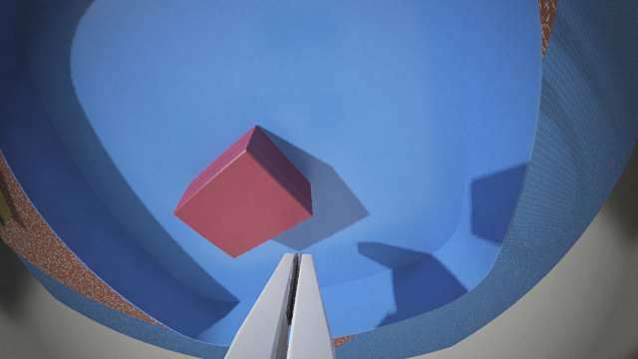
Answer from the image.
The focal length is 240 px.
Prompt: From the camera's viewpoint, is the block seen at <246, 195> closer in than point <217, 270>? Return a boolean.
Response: True

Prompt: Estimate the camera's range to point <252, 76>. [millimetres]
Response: 82

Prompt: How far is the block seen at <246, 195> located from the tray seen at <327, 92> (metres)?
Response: 0.05

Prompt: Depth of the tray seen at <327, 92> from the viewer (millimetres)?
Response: 89

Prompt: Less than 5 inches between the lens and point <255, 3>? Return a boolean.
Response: True

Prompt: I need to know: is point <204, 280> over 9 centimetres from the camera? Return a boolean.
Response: True

